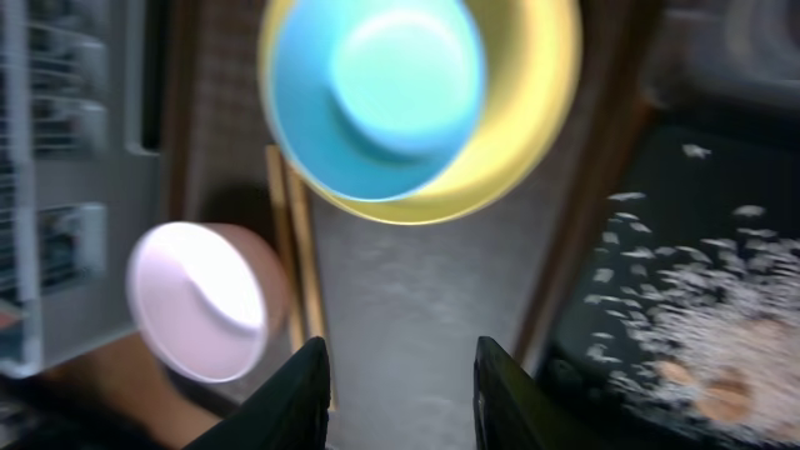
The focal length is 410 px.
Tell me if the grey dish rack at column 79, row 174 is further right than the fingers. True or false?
False
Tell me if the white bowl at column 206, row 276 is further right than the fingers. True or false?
False
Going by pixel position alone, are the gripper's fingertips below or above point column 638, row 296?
The gripper's fingertips appear below point column 638, row 296 in the picture.
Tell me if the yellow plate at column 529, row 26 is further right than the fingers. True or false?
True
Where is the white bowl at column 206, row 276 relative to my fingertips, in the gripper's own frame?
In the end effector's own frame, reaching the white bowl at column 206, row 276 takes a move of 15.9 centimeters to the left, 10.9 centimeters down and 21.4 centimeters forward.
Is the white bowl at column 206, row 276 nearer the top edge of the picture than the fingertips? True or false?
True.
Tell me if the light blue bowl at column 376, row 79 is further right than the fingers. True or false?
False
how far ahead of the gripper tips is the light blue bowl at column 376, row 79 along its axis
The forward offset of the light blue bowl at column 376, row 79 from the gripper's fingertips along the tool axis is 19.7 centimeters.
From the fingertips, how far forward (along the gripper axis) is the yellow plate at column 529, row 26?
Along the gripper's pointing direction, the yellow plate at column 529, row 26 lies ahead of the fingertips by 16.8 centimeters.
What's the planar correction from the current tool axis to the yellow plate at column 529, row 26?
The in-plane displacement from the gripper axis to the yellow plate at column 529, row 26 amounts to 7.0 centimeters to the right and 7.7 centimeters up.
